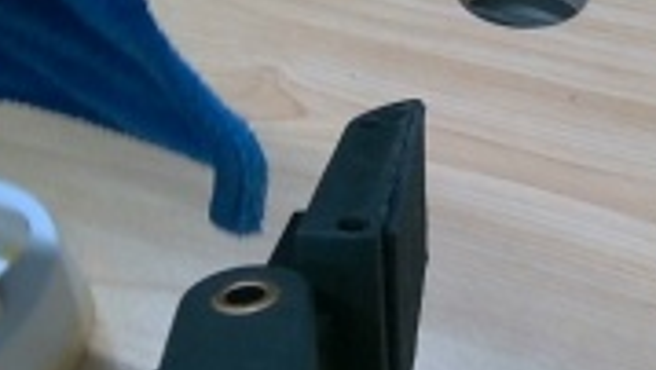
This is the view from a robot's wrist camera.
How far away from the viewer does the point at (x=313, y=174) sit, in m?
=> 0.235 m.
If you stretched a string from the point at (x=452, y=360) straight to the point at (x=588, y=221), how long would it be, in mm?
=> 56 mm.
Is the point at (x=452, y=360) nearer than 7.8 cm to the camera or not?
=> No.
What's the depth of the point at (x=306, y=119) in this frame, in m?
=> 0.251 m.
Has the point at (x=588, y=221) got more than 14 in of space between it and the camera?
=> No.
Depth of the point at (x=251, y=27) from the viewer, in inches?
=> 11.3 in.
